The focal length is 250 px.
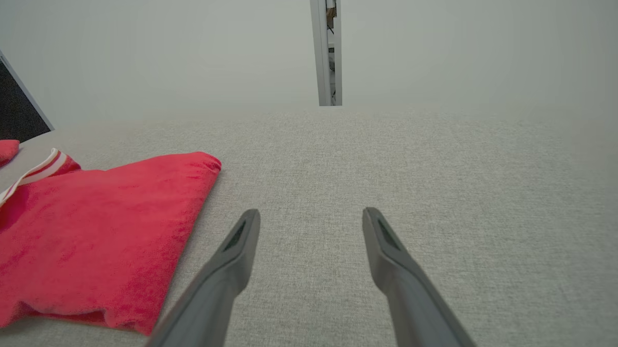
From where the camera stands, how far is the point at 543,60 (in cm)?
55.7

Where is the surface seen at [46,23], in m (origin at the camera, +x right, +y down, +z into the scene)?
(-0.708, -0.404, 0.635)

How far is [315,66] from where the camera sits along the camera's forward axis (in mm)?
639

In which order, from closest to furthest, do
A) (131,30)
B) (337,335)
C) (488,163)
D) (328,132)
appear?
(337,335) < (488,163) < (328,132) < (131,30)

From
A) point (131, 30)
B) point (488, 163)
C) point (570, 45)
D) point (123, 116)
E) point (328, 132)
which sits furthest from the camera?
point (123, 116)

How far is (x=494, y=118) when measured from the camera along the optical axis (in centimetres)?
33.4

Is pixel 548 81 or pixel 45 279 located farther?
pixel 548 81

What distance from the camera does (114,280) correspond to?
156mm

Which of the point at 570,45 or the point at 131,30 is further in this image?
the point at 131,30

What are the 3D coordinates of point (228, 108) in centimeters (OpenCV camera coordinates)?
(-23.3, -18.9, 73.5)

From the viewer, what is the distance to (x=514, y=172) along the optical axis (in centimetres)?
23.7

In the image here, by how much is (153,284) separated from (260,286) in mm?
69

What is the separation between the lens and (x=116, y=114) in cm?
78.6

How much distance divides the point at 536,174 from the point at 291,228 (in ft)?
0.766

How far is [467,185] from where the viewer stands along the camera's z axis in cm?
22.7

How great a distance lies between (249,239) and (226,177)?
18.9 cm

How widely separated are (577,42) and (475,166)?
0.576 meters

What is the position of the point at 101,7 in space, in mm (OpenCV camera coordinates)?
(-520, -416, 604)

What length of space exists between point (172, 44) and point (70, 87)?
1.310 feet

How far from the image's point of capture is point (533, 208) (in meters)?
0.202

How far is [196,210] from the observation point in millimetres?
211

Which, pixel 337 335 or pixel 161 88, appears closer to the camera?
pixel 337 335

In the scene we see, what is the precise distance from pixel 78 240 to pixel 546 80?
2.865 ft
